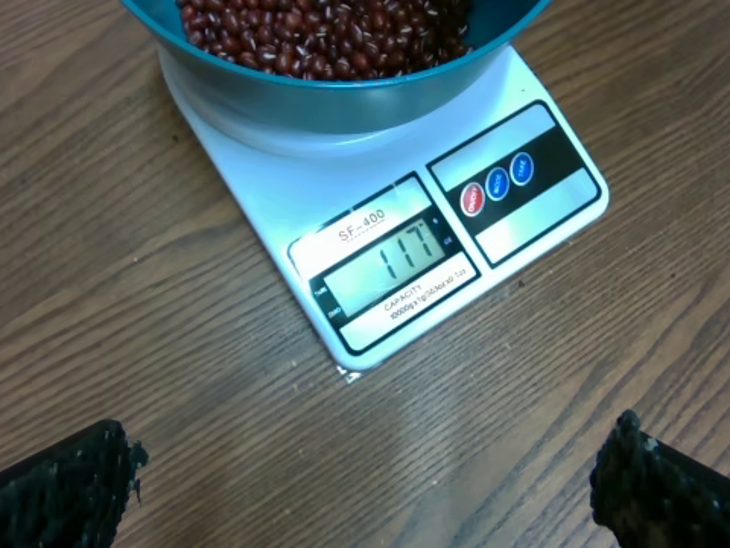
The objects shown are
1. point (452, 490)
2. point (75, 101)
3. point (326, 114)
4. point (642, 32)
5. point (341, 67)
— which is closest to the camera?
point (326, 114)

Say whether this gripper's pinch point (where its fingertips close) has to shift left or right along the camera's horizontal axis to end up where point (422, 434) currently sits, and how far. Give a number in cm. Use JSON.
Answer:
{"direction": "right", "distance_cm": 2.4}

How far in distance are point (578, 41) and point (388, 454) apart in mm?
239

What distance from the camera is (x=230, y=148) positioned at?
22.1 cm

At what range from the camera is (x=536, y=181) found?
0.749 ft

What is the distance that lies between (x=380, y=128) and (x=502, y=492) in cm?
16.3

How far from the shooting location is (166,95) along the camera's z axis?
9.83 inches

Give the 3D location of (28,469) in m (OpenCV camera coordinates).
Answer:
(-0.049, 0.029, 0.072)

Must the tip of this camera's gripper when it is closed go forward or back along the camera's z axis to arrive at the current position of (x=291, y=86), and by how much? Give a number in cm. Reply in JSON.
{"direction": "forward", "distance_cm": 4.5}

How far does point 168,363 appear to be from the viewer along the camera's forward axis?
8.65 inches

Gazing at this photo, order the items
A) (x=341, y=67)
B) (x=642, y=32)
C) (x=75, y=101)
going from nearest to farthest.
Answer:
(x=341, y=67) < (x=75, y=101) < (x=642, y=32)

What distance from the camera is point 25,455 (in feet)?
0.684

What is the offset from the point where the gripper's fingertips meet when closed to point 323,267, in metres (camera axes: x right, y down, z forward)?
(-0.019, -0.037, 0.118)

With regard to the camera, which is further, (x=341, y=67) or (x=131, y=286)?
(x=131, y=286)

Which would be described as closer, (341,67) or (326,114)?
(326,114)

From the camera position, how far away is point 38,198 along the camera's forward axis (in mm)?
234

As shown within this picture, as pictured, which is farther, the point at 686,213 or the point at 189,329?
the point at 686,213

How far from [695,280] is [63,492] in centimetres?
26.9

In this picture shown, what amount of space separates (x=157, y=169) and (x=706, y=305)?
27.6 cm

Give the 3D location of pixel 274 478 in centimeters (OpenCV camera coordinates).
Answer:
(-3.9, 8.8, 21.1)

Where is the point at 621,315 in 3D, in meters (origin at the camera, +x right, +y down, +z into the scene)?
(0.123, 0.020, 0.235)

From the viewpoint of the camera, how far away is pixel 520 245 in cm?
22.4

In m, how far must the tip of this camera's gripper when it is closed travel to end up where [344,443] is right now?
0.127

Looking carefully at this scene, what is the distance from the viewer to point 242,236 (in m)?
0.235

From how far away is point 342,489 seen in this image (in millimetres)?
211

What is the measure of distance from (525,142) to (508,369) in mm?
106

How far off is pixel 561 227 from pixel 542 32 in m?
0.118
